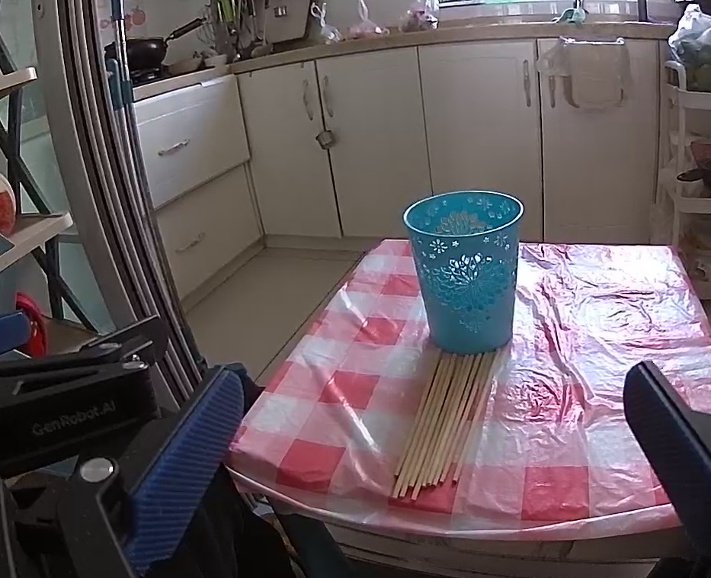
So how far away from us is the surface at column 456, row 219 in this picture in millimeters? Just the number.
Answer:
552
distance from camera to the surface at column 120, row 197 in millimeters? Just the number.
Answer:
576
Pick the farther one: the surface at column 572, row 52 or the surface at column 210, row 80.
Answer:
surface at column 210, row 80
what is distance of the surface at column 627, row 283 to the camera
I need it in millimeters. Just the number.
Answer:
566
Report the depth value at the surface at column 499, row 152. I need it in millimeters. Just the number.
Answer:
1355
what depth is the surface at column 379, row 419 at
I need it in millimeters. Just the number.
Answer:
455
